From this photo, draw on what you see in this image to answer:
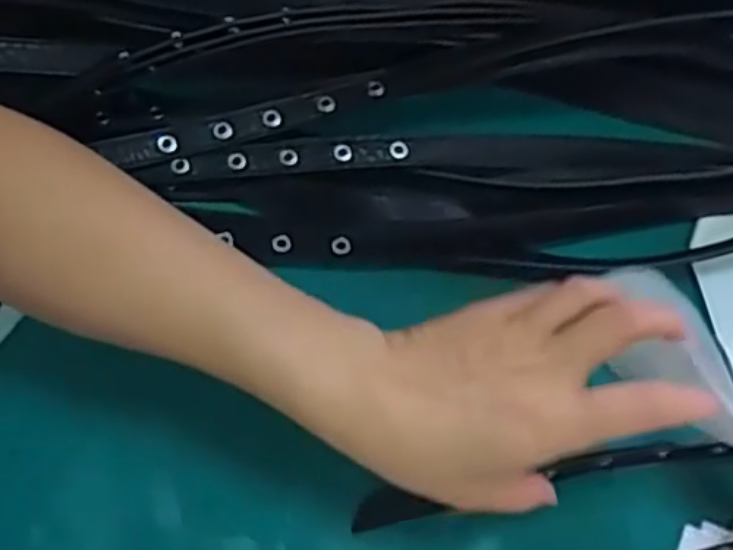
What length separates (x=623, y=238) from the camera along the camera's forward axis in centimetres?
50.2

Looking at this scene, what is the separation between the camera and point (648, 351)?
0.423m

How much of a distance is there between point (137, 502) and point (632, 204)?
0.993 feet

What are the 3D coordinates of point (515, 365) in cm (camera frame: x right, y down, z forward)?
(6.2, 3.8, 37.6)

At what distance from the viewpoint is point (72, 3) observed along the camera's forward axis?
444 millimetres

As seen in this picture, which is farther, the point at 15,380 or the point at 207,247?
the point at 15,380

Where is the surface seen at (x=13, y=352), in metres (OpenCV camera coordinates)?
(-0.180, 0.040, 0.429)

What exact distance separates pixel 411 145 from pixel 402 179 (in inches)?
0.87

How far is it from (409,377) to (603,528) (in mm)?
153

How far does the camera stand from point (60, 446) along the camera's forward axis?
426 mm

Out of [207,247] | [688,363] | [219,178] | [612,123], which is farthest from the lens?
[612,123]

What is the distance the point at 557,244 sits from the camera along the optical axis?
49.0 centimetres

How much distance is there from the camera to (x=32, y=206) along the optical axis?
0.322m

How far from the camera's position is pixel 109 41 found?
0.459 meters

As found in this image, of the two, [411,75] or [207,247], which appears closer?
[207,247]

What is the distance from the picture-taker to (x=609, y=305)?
382mm

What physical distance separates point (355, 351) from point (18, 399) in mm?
186

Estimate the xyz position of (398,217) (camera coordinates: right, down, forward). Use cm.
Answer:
(1.6, -3.1, 46.3)

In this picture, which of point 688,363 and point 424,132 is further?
point 424,132

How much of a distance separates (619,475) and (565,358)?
4.49 inches

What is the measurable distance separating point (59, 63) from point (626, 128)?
327 mm

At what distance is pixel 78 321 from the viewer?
1.169ft

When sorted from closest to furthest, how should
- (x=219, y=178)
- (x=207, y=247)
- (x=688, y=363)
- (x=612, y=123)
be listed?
(x=207, y=247), (x=688, y=363), (x=219, y=178), (x=612, y=123)
